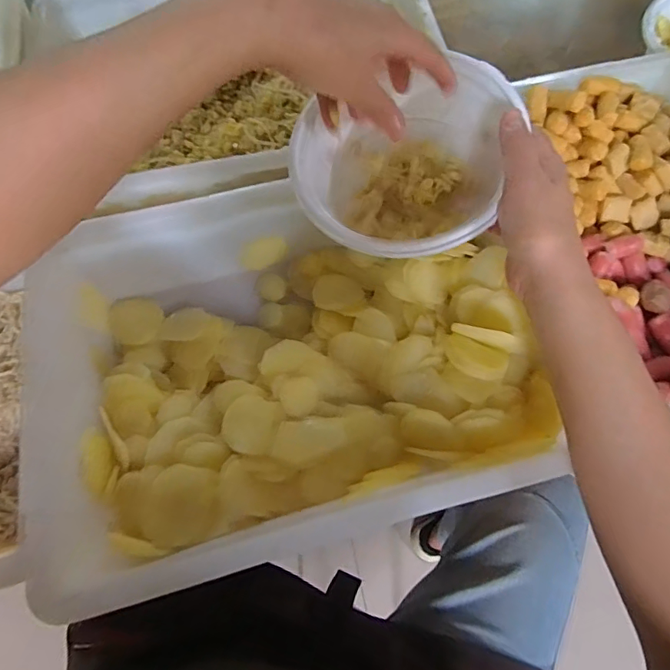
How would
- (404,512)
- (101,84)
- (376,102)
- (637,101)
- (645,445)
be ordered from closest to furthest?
1. (101,84)
2. (645,445)
3. (376,102)
4. (404,512)
5. (637,101)

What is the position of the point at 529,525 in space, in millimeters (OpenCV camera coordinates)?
(224, 217, 581)

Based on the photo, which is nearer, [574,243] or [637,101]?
[574,243]

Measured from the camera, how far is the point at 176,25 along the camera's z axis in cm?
21.6

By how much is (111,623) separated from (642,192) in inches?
28.02

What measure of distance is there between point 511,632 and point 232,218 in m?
0.507

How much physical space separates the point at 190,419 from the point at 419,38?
321 mm

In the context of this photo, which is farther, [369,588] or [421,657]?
[369,588]

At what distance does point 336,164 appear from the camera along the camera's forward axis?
1.323 feet

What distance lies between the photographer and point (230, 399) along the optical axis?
405 mm

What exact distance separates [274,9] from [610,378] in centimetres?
26.1

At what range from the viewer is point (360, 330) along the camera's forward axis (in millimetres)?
412

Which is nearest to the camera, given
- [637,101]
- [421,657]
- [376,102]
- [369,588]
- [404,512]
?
[376,102]

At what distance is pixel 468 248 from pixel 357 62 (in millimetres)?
224

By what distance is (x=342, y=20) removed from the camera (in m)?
0.248

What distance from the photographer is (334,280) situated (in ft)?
1.485

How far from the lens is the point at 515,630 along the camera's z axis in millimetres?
535

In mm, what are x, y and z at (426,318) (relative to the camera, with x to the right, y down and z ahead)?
(80, -15, 430)

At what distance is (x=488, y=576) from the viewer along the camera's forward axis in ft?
1.898

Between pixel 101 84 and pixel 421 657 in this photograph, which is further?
pixel 421 657

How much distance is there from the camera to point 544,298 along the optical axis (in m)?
0.294

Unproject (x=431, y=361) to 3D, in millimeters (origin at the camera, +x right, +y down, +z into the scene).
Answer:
(79, 21, 407)

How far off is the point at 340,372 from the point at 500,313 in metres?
0.142
